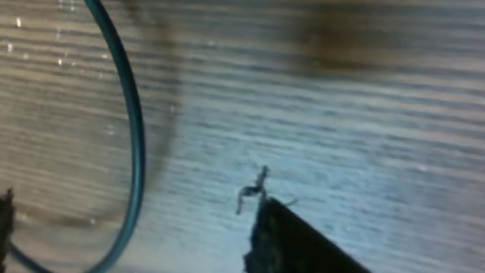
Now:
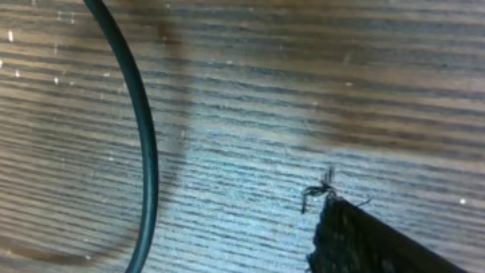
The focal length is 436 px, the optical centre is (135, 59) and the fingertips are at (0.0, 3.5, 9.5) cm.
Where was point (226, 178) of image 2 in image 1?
[212, 148]
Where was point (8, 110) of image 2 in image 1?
[18, 89]
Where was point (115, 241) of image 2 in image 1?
[116, 206]
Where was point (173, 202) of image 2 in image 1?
[166, 171]
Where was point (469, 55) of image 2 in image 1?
[422, 34]
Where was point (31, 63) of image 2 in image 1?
[37, 47]
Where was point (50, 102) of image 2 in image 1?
[54, 81]
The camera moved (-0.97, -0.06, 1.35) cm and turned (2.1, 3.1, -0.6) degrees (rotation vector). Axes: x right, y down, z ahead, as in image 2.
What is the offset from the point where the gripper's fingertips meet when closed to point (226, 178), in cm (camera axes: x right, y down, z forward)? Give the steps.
Match in image 1: (212, 148)
Lens distortion: small
Corrected for the turn = (212, 148) rotated by (-2.1, -3.1, 0.6) degrees = (187, 165)
Parallax in x = 187 − 226 = -39 px
Pixels from centre = 187 − 135 = 52 px
Depth = (focal length × move right − pixels from centre × move ahead) / parallax = (436 × (-0.97) − 52 × 1.35) / (-39) = (-422.92 − 70.2) / (-39) = -493.12 / (-39) = 12.6 cm
Right of the camera = (x − centre x) × depth / focal length = (226 − 135) × 12.6 / 436 = 2.6 cm
Down from the camera = (y − centre y) × depth / focal length = (178 − 59) × 12.6 / 436 = 3.4 cm
Offset = (right, down, depth) − fingertips = (2.6, 3.4, 12.6) − (0.0, 3.5, 9.5) = (2.6, -0.1, 3.1) cm
Between the fingers? no
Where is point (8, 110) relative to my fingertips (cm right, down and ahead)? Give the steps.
Match in image 1: (18, 89)
Lens distortion: small
Corrected for the turn = (18, 89) rotated by (-2.1, -3.1, 0.6) degrees = (-9, 104)
Parallax in x = -9 − 8 = -17 px
Pixels from centre = -9 − 135 = -144 px
Depth = (focal length × move right − pixels from centre × move ahead) / parallax = (436 × (-0.97) − (-144) × 1.35) / (-17) = (-422.92 − (-194.4)) / (-17) = -228.52 / (-17) = 13.4 cm
Right of the camera = (x − centre x) × depth / focal length = (8 − 135) × 13.4 / 436 = -3.9 cm
Down from the camera = (y − centre y) × depth / focal length = (110 − 59) × 13.4 / 436 = 1.6 cm
Offset = (right, down, depth) − fingertips = (-3.9, 1.6, 13.4) − (0.0, 3.5, 9.5) = (-3.9, -1.9, 3.9) cm
Between the fingers? no
